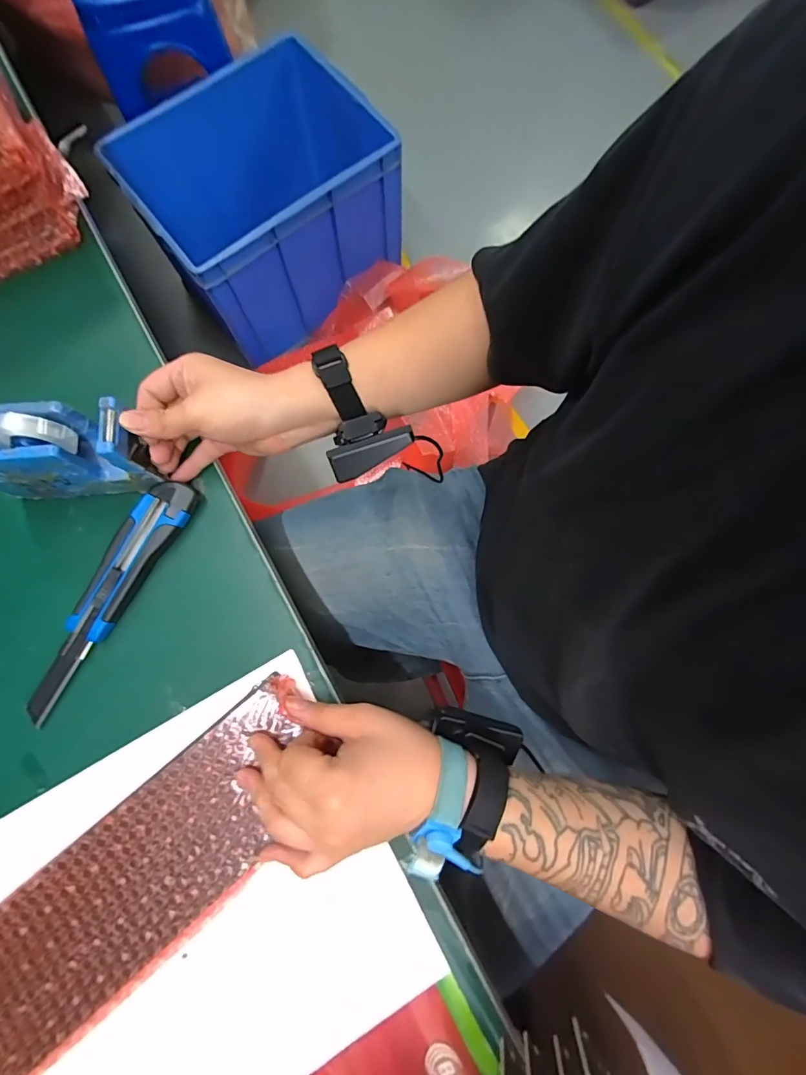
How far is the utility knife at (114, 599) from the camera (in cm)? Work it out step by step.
Edges: (188, 484), (27, 713)
Real span parallel to the image plane ~ 22.8 cm
Span in pixels = sqrt((188 - 27)**2 + (713 - 484)**2) = 280 px
Focal length ~ 440 px
Depth = focal length * real span / span in pixels = 440 * 22.8 / 280 = 35.8 cm
